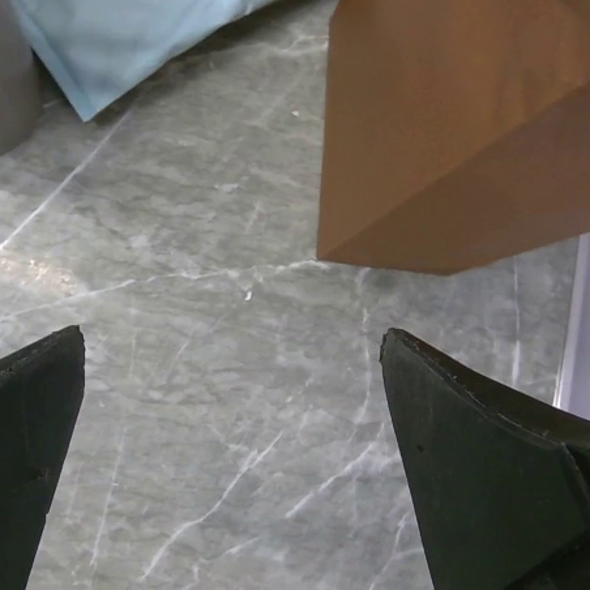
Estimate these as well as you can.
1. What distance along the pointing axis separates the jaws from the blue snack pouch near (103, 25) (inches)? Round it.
about 11 inches
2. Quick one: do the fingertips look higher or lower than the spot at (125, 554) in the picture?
higher
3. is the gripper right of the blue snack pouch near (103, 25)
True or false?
true
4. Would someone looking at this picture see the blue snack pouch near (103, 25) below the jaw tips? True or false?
false
